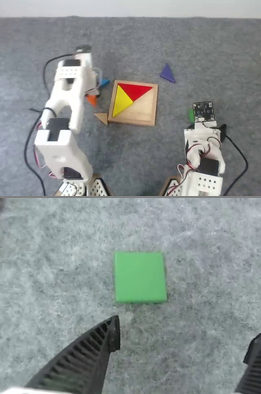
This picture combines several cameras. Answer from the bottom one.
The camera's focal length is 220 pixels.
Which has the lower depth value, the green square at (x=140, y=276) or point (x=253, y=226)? green square at (x=140, y=276)
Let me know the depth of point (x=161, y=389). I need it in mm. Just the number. 152
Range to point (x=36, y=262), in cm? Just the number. 15.6
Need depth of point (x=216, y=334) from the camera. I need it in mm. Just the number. 167
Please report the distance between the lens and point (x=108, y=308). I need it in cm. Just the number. 15.8
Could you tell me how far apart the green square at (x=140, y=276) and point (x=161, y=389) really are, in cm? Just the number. 7.7
